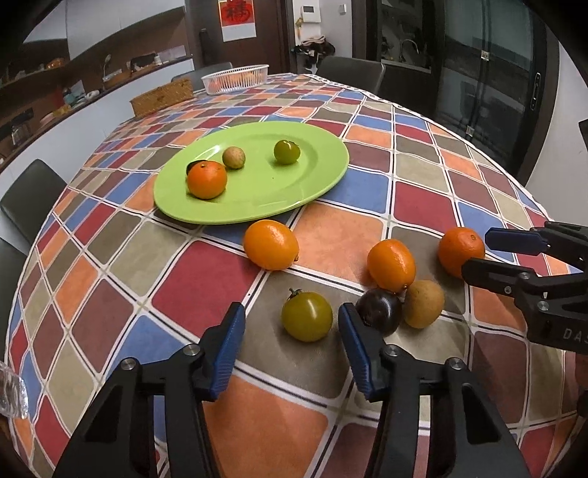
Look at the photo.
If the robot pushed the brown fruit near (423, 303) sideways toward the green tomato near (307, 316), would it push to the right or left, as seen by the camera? left
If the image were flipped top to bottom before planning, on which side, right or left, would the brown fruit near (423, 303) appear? right
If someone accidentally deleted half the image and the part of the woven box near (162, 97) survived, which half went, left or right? right
